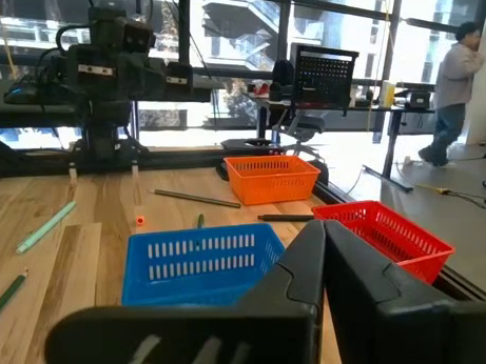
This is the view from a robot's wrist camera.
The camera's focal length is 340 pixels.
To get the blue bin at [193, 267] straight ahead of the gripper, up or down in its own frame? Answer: down
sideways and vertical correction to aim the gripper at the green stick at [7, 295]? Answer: left 285 millimeters / down 165 millimeters
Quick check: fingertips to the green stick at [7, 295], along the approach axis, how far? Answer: 166 millimeters
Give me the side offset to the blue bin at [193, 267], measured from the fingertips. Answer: left 121 millimeters
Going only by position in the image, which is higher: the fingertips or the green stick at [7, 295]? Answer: the fingertips
